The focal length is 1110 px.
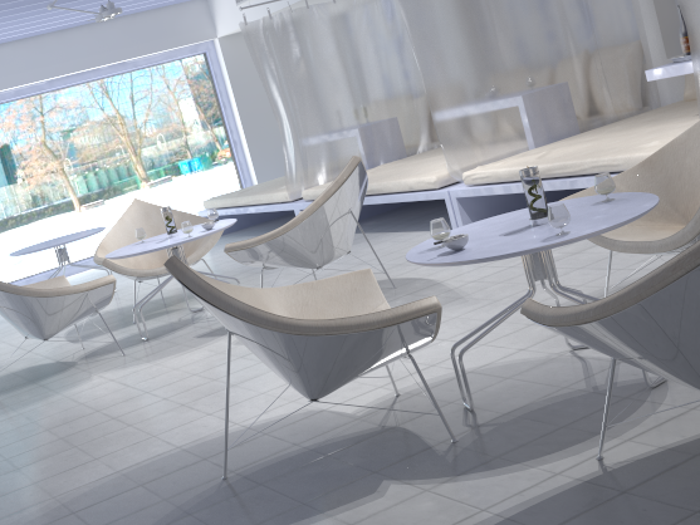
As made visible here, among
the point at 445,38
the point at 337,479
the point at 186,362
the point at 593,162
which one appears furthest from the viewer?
the point at 445,38

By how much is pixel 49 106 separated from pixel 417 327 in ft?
33.9

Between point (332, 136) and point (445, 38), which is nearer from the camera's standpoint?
point (445, 38)

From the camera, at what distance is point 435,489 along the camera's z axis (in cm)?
315

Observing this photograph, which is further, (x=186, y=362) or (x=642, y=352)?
(x=186, y=362)

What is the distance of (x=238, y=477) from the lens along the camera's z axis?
12.0 feet

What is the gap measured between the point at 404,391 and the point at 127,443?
3.71ft

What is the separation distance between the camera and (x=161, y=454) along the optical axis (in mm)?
4138

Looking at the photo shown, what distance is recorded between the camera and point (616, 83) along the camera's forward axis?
8.09 meters

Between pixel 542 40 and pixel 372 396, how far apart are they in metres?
4.26

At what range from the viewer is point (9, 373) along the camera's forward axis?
6.61 meters

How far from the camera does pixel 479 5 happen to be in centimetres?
748

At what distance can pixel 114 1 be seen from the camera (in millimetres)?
10262

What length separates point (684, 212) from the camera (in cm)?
455

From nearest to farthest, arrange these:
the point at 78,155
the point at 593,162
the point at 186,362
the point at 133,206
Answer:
1. the point at 186,362
2. the point at 593,162
3. the point at 133,206
4. the point at 78,155

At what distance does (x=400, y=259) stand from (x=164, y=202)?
23.0 ft

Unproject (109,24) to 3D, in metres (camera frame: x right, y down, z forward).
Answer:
(-2.49, -2.48, 11.34)

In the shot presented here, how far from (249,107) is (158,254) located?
4711 millimetres

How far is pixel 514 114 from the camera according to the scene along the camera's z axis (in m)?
7.66

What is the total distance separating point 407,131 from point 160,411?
552 centimetres

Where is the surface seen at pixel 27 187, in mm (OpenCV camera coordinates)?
(-3761, -869, 12684)

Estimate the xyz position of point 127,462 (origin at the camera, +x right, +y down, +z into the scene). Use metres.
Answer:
(-0.83, 0.75, 4.14)

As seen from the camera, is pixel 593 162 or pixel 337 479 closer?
pixel 337 479
